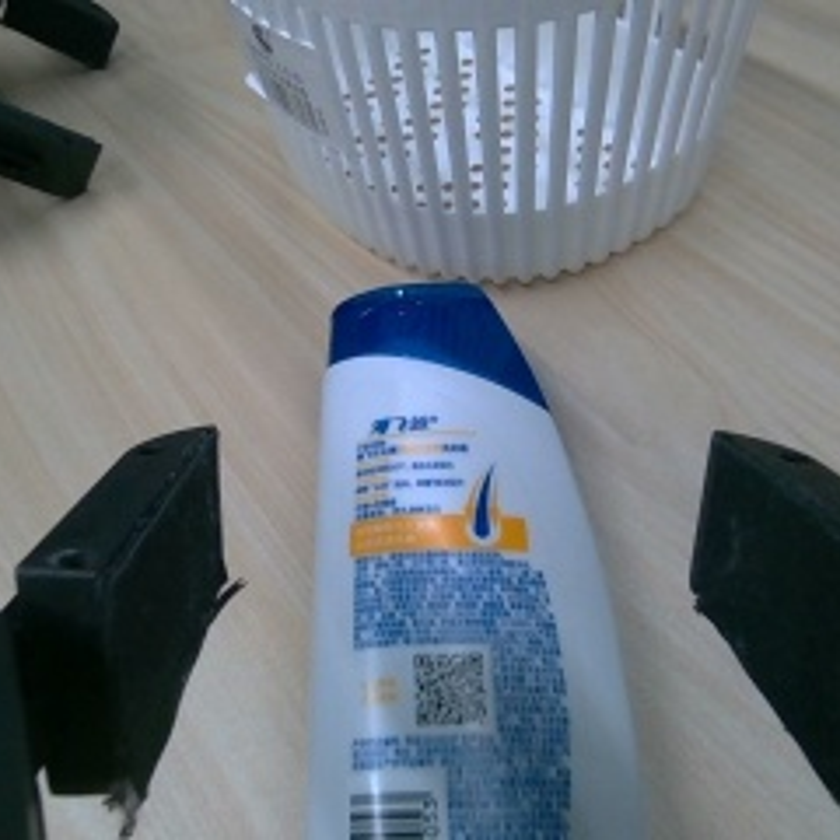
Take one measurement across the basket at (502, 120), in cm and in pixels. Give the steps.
True span ≈ 12.0 cm
Opposite edges: (281, 141), (715, 141)
Span in the image = 715 − 281 = 434 px
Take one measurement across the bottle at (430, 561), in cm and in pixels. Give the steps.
True span ≈ 5.7 cm
Opposite edges: (316, 561), (600, 561)
Span in the image = 600 − 316 = 284 px
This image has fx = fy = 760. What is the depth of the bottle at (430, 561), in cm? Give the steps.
Depth = focal length × true span ÷ span in the image = 760 × 5.7 ÷ 284 = 15.3 cm
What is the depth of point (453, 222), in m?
0.202
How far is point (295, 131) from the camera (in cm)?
21.2
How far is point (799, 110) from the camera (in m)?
0.247
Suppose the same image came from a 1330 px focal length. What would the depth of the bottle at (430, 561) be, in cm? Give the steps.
Depth = focal length × true span ÷ span in the image = 1330 × 5.7 ÷ 284 = 26.7 cm
